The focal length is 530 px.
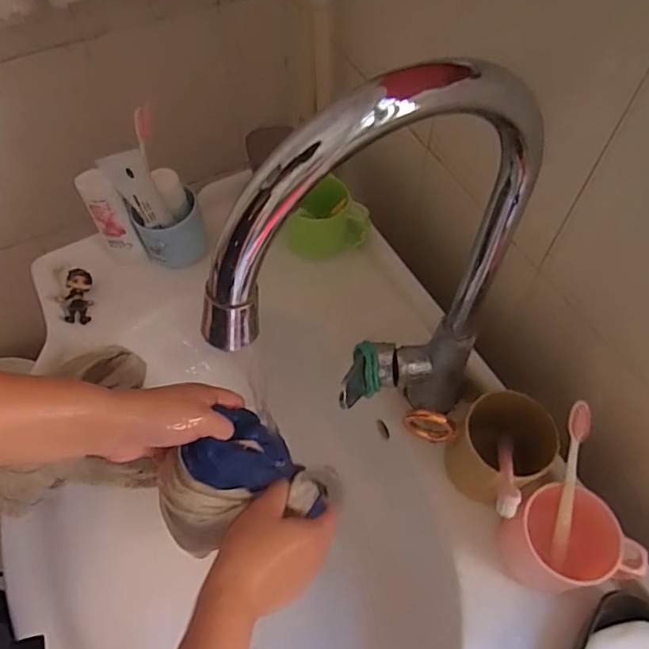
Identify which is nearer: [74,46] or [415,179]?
[415,179]

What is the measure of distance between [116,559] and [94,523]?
4.2cm

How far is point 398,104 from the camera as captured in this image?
222 millimetres

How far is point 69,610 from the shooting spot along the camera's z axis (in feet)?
1.589

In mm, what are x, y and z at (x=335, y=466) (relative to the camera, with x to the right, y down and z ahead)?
(14, 181, 678)

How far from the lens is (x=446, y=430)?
0.501 meters

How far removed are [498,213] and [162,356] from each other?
445 millimetres

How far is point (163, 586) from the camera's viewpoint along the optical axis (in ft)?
1.764

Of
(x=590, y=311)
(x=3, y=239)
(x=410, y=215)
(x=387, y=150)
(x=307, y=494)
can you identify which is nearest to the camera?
(x=307, y=494)

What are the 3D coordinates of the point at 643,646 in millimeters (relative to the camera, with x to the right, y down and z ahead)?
(260, 263, 432)

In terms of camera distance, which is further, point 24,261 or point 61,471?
point 24,261

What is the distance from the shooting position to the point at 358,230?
650mm

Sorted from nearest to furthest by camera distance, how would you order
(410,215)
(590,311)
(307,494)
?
(307,494)
(590,311)
(410,215)

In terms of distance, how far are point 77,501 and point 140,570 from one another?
0.312ft

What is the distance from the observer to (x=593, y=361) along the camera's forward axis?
50.2 centimetres

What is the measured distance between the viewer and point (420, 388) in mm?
544

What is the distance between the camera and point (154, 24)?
28.72 inches

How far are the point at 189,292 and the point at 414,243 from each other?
31.5cm

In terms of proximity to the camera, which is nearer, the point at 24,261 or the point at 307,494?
the point at 307,494

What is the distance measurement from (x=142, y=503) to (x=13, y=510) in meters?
0.121

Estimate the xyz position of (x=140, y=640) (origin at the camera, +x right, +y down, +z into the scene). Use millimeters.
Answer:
(-173, 298, 500)

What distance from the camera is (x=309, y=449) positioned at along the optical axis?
2.268 feet

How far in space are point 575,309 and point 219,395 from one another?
1.121 ft
